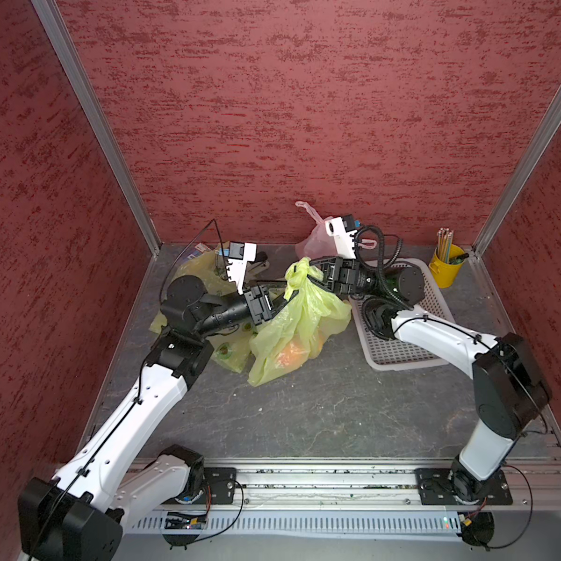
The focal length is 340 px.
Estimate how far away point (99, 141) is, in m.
0.93
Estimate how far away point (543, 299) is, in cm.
95.0
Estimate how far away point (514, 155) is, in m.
0.99
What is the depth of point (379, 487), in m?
0.77
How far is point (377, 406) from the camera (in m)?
0.88
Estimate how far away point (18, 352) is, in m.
0.67
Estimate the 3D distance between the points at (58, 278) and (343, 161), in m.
0.79
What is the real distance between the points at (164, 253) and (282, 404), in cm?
69.2
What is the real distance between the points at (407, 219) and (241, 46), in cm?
71.5
